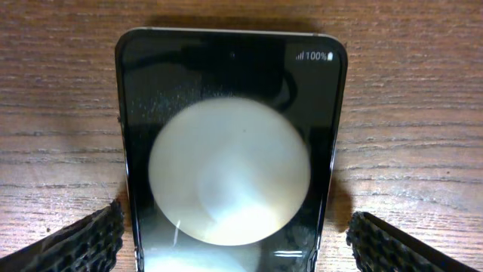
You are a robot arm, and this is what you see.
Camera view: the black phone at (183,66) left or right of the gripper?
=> left
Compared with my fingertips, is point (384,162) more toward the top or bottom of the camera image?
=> top
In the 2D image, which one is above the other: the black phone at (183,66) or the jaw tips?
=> the black phone at (183,66)
